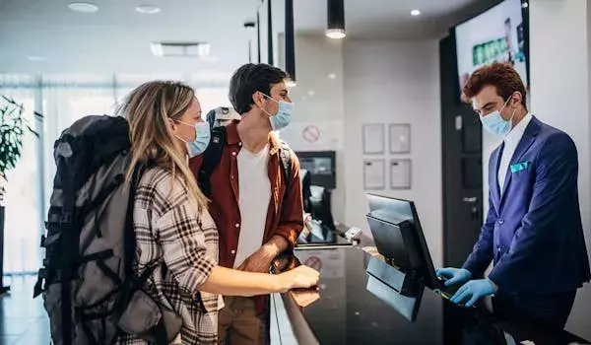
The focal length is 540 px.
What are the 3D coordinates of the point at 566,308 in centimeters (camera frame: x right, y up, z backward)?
(103, -51, -204)

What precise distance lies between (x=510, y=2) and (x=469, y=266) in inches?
101

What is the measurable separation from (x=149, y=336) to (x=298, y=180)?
3.28 ft

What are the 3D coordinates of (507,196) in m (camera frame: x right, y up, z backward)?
(0.84, -0.10, -2.13)

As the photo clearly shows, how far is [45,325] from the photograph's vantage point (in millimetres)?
4797

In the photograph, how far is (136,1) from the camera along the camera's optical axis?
177 inches

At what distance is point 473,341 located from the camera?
128 centimetres

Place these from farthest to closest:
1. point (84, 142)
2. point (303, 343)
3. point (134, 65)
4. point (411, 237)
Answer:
point (134, 65), point (411, 237), point (303, 343), point (84, 142)

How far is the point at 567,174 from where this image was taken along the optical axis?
195 centimetres

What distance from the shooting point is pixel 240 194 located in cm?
197

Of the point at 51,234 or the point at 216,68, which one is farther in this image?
the point at 216,68

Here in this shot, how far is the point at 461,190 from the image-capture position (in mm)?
5629

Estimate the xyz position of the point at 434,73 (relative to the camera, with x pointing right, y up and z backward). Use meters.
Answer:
(1.49, 1.06, -5.75)

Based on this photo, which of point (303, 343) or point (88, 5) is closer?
point (303, 343)

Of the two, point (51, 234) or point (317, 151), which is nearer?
point (51, 234)

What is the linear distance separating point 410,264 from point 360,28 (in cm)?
385

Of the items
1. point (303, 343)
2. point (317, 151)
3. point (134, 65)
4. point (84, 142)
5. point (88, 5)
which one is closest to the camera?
point (84, 142)

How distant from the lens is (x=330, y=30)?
2531 mm

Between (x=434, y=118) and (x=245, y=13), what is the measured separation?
231cm

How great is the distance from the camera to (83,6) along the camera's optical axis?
4.57m

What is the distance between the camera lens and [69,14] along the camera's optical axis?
4.82 meters

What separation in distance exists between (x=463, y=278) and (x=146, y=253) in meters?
1.32

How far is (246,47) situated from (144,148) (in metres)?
5.32
